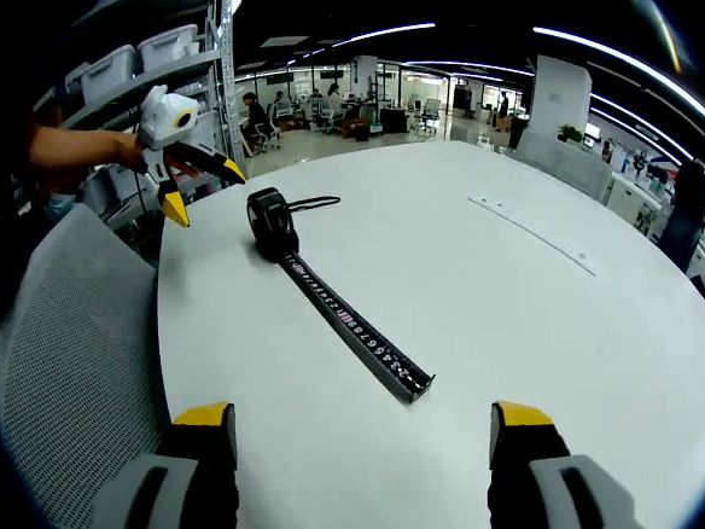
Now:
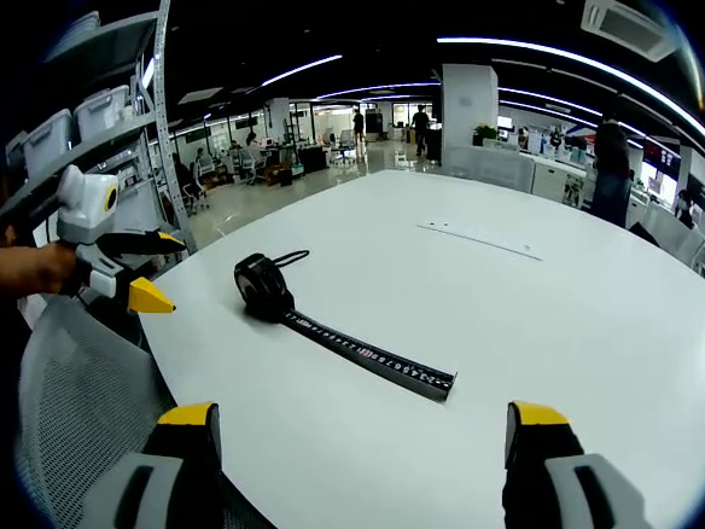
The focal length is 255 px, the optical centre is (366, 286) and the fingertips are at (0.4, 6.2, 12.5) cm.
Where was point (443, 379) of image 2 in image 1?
[417, 377]
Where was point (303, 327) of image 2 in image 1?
[295, 273]
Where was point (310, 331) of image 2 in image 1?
[301, 278]
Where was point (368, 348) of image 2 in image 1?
[350, 312]
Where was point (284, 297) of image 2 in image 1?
[288, 238]
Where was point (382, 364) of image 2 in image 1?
[355, 335]
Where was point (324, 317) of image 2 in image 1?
[323, 267]
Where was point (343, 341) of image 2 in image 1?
[328, 297]
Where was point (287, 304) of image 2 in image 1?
[291, 246]
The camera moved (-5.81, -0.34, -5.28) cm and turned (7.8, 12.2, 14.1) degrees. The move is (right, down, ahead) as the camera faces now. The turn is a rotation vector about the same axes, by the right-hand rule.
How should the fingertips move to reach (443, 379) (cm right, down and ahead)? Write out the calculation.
In image 1: (417, 377)
Lens distortion: small
Without the rotation = (417, 377) rotated by (-7.8, -12.2, -14.1) degrees = (389, 405)
Shift in x = 389 - 443 = -54 px
Pixels from centre = 389 - 366 = 23 px
Depth = (focal length * move right - pixels from centre * move ahead) / shift = (255 * (-5.81) - 23 * (-5.28)) / (-54) = (-1481.55 - (-121.44)) / (-54) = -1360.11 / (-54) = 25.2 cm
Right of the camera ≈ 8.3 cm
Down from the camera ≈ 9.9 cm
Offset = (right, down, depth) - fingertips = (8.3, 9.9, 25.2) - (0.4, 6.2, 12.5) = (7.9, 3.7, 12.7) cm
Between the fingers? no
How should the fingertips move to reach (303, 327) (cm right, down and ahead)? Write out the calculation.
In image 1: (295, 273)
Lens distortion: small
Without the rotation = (295, 273) rotated by (-7.8, -12.2, -14.1) degrees = (235, 335)
Shift in x = 235 - 303 = -68 px
Pixels from centre = 235 - 366 = -131 px
Depth = (focal length * move right - pixels from centre * move ahead) / shift = (255 * (-5.81) - (-131) * (-5.28)) / (-68) = (-1481.55 - 691.68) / (-68) = -2173.23 / (-68) = 32.0 cm
Right of the camera ≈ -8.1 cm
Down from the camera ≈ 5.3 cm
Offset = (right, down, depth) - fingertips = (-8.1, 5.3, 32.0) - (0.4, 6.2, 12.5) = (-8.5, -0.9, 19.5) cm
Between the fingers? no
